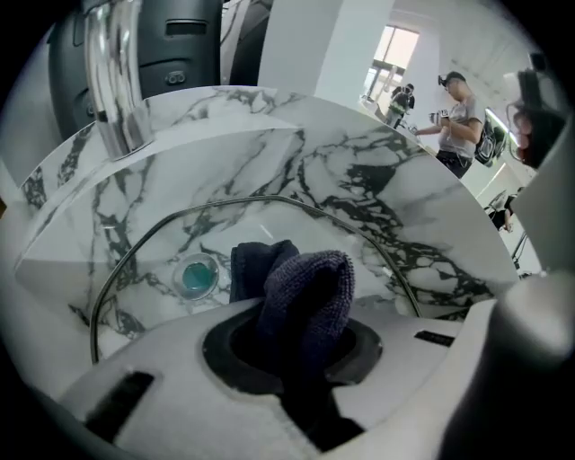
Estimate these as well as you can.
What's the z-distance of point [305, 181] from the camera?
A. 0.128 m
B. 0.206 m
B
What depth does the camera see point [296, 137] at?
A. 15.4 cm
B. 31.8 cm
A
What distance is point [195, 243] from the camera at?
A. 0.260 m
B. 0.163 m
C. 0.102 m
B
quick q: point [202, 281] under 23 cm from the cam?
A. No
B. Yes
B
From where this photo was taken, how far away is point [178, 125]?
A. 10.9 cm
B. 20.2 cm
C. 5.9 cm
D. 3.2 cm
A
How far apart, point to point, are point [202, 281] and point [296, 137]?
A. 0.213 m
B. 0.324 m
A
